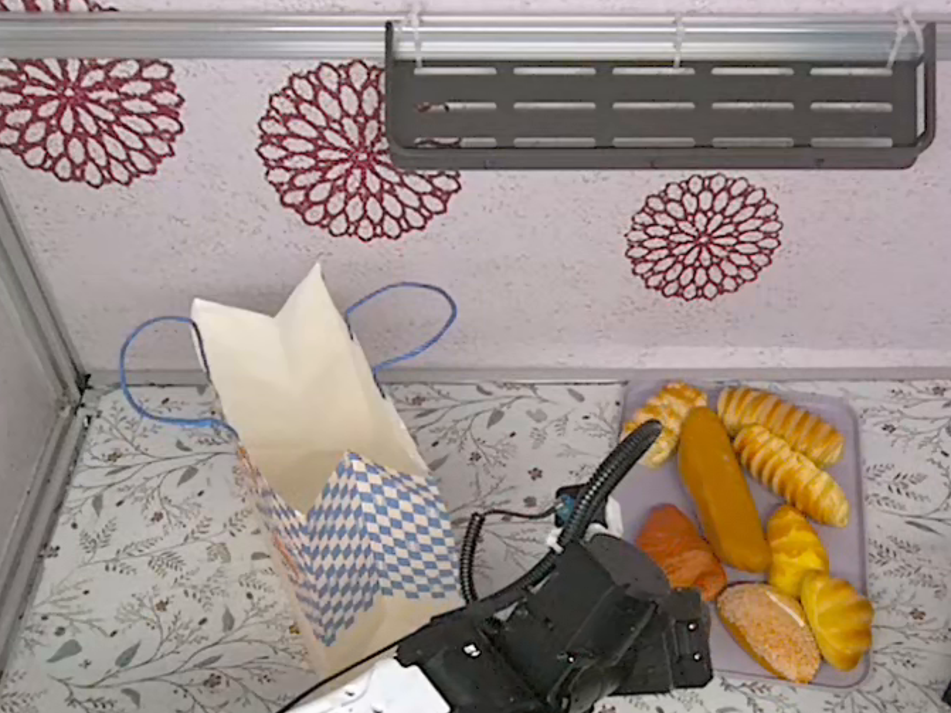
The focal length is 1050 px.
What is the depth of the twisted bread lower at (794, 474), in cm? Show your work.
Physical size ~ 14.8 cm
Edges: (737, 428), (851, 519)
Size in the image = sqrt((851 - 737)**2 + (519 - 428)**2) = 146 px
Distance from the camera = focal length * physical size / size in the image = 1050 * 14.8 / 146 = 106.4 cm
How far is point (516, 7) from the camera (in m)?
0.948
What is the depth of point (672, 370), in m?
1.284
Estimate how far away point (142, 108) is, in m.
1.022
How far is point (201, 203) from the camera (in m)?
1.104
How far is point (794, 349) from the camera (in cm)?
127.4
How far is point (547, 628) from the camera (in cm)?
60.8
